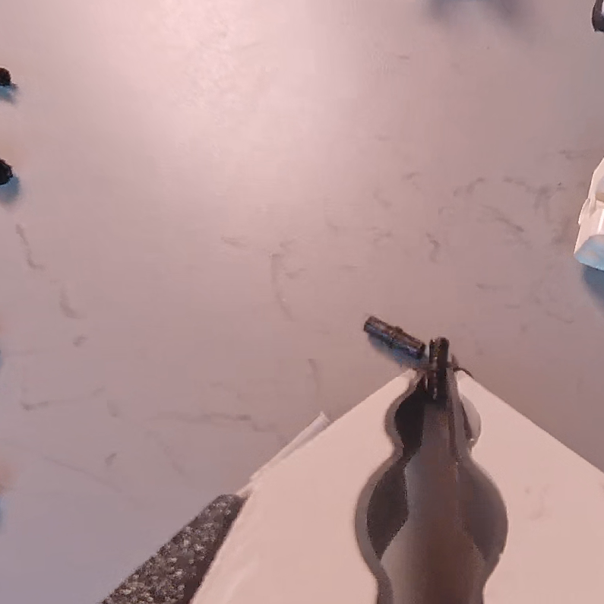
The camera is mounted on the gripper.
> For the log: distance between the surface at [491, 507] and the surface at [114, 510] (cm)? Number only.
10.3
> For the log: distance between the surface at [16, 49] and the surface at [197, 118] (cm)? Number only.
6.1
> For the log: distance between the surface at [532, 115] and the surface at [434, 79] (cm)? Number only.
3.0
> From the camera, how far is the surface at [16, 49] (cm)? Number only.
22.6
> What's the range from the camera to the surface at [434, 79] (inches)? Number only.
7.4
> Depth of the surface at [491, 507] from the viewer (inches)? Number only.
3.6
